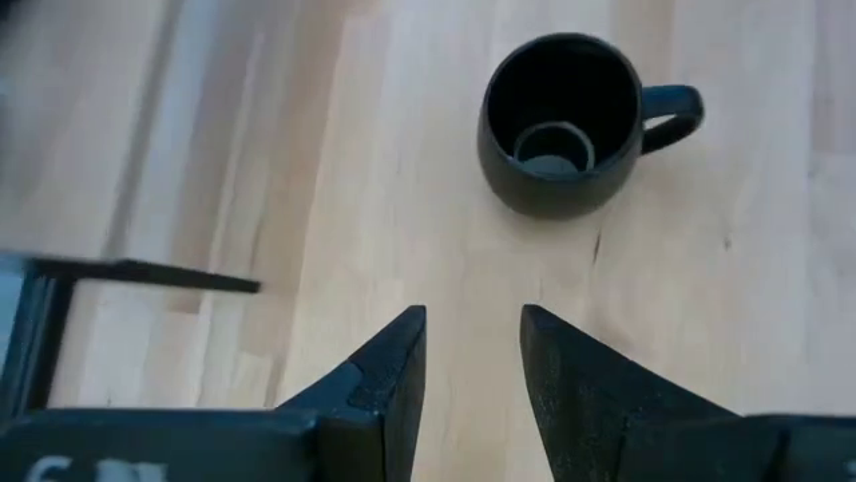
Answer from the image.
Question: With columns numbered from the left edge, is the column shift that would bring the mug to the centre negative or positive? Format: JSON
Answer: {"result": "negative"}

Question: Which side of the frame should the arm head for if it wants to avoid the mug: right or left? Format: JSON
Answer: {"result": "left"}

